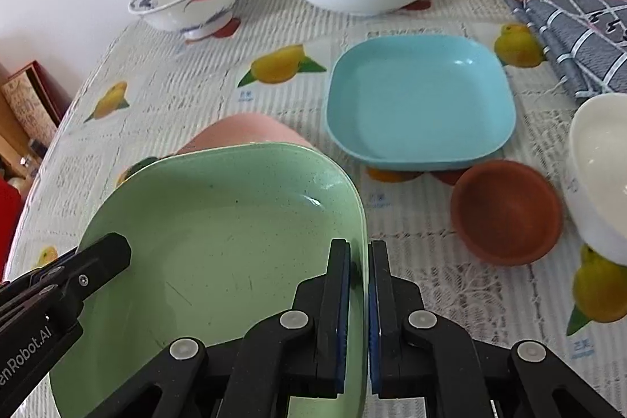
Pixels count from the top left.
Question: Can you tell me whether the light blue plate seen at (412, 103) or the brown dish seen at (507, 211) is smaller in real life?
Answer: the brown dish

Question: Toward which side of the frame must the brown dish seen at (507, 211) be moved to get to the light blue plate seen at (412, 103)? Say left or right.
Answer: left

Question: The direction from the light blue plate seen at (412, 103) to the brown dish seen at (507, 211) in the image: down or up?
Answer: down

